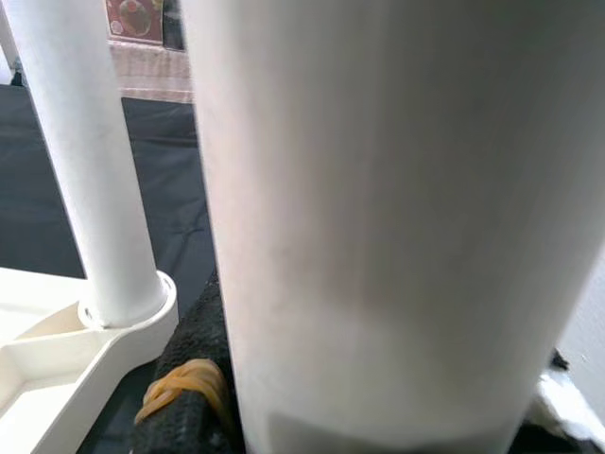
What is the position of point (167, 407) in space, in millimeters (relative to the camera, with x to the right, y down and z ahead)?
(-22, 30, 63)

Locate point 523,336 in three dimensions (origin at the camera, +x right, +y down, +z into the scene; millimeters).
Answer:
(32, 16, 55)

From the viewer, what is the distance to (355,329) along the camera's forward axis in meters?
0.06

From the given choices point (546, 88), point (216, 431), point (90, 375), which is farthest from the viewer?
point (90, 375)

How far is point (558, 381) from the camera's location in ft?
0.22

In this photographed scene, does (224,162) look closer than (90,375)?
Yes

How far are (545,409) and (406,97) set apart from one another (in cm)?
5.8

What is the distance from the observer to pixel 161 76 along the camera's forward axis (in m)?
1.11

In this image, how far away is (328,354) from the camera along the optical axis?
0.187 feet

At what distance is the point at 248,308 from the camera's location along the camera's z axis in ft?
0.20

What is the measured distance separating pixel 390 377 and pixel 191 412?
0.107ft

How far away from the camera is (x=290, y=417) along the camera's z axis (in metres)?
0.07

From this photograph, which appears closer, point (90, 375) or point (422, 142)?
point (422, 142)

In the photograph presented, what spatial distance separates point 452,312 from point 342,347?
1.6cm

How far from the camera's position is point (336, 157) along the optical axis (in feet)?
0.16

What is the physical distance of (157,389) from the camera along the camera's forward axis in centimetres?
6.5

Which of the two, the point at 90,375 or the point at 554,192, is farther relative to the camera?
the point at 90,375

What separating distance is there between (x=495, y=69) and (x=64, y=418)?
0.24m

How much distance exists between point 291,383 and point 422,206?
1.38 inches

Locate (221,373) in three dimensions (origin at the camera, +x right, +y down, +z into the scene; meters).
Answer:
(-0.014, 0.027, 0.068)

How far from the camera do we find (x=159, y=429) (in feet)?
0.20

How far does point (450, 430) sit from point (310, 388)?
0.02 meters

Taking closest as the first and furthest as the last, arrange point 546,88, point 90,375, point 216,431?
1. point 546,88
2. point 216,431
3. point 90,375
